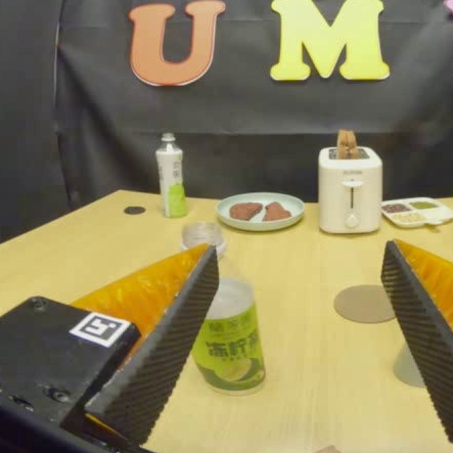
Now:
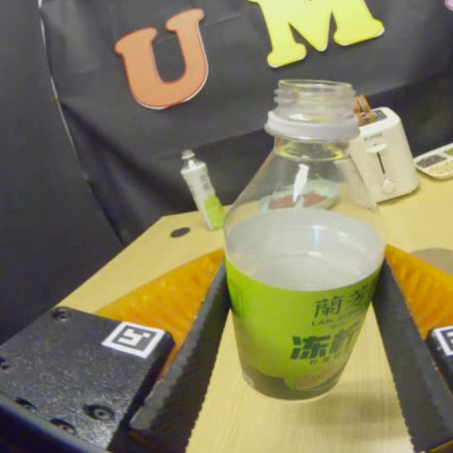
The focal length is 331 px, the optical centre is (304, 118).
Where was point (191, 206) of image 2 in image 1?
[154, 188]
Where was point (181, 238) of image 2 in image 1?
[134, 217]
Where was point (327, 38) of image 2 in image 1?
[333, 67]
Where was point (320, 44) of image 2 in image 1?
[325, 71]
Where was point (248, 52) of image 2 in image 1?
[255, 58]
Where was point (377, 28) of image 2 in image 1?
[383, 71]
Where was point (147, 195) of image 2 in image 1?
[110, 165]
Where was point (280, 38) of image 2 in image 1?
[289, 53]
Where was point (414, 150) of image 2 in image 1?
[384, 195]
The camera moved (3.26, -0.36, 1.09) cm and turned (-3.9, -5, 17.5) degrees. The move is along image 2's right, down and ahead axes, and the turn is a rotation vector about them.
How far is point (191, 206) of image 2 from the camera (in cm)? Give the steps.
Match in image 1: (154, 188)
Lens distortion: too large to triangulate
Depth ≈ 92.3 cm
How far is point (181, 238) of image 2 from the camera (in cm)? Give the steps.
Match in image 1: (134, 217)
Lens distortion: too large to triangulate
Depth ≈ 66.1 cm
